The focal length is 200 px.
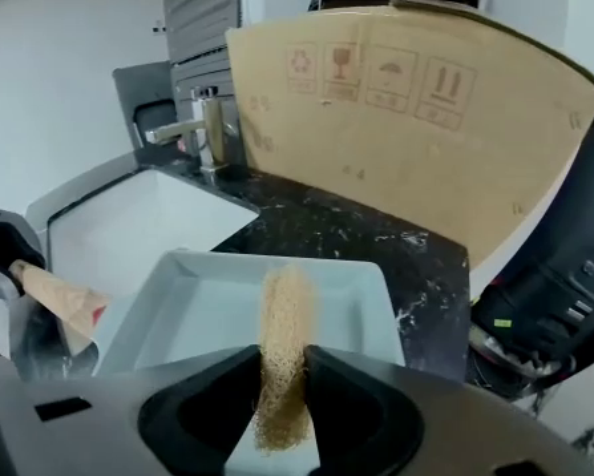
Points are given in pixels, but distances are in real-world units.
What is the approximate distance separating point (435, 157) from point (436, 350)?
21.2cm

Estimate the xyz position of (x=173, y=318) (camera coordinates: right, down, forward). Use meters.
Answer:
(-0.110, 0.072, 0.152)

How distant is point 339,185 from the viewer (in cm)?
32.6

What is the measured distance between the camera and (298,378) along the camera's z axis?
89 mm

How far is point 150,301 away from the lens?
0.474ft

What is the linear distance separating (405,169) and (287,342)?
10.08 inches

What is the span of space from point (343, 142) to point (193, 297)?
0.899 ft

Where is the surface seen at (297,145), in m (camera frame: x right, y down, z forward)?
(0.001, -0.157, 0.326)

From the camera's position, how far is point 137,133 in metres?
1.547

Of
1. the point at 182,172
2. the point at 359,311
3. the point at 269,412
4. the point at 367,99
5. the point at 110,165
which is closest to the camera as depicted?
the point at 269,412

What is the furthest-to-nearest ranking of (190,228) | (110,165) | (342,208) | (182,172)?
(110,165) → (182,172) → (342,208) → (190,228)

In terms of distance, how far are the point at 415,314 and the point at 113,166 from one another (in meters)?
0.825

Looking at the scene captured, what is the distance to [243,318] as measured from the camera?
6.37 inches

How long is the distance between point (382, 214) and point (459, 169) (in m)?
0.127

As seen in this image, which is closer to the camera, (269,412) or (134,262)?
(269,412)

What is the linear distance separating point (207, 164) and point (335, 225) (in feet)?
1.028

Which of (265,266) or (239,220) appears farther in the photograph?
(239,220)

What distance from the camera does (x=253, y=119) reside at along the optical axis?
34.9 centimetres

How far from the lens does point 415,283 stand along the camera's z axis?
0.204 m

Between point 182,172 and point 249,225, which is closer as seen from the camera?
point 249,225

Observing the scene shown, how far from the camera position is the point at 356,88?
0.212 meters

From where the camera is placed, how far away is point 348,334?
15.7cm

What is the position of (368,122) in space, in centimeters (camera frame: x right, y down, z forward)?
(9.3, -14.8, 23.4)
